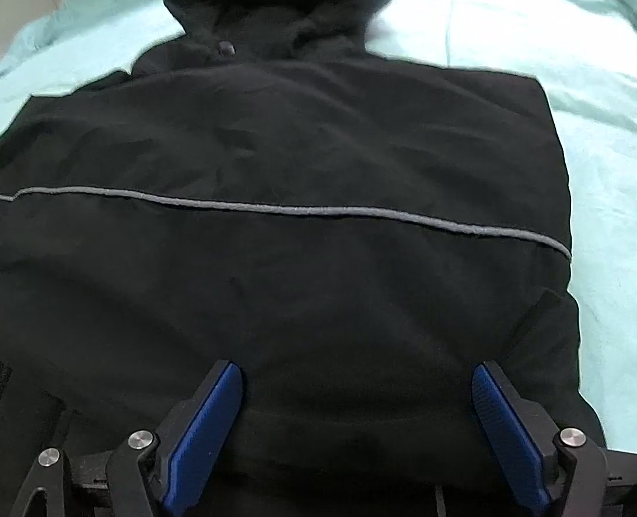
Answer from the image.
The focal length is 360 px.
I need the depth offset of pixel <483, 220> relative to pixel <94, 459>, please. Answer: Approximately 7.1 centimetres
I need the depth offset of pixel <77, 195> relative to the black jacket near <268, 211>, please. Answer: Approximately 2.7 centimetres
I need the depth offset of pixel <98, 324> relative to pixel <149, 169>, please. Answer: Approximately -4.0 centimetres
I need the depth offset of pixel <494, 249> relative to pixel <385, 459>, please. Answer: Approximately 3.3 centimetres
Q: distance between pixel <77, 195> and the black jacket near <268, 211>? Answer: Approximately 12.8 centimetres
